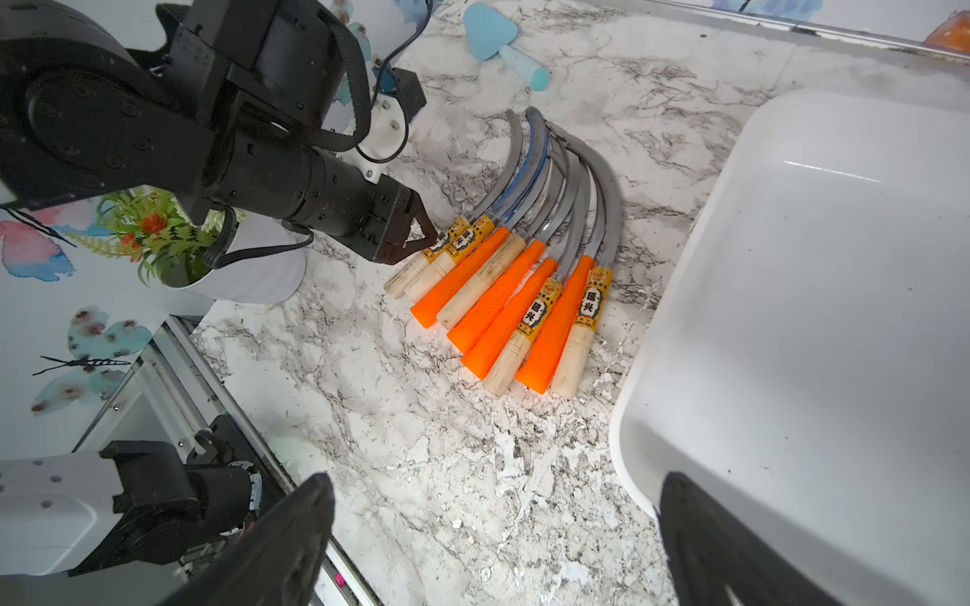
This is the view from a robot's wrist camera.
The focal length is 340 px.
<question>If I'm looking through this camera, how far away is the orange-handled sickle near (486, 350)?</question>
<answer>35.6 centimeters.</answer>
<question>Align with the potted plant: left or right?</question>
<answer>Left.</answer>
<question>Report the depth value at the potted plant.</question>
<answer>31.5 centimeters.</answer>
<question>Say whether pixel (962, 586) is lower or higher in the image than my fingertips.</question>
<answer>Lower.</answer>
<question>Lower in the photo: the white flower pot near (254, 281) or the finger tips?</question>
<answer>The finger tips.</answer>
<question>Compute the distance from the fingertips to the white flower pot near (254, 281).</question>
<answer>42.6 centimeters.</answer>
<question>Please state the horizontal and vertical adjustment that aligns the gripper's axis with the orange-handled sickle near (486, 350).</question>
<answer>Left by 0.2 centimeters, then down by 11.4 centimeters.</answer>
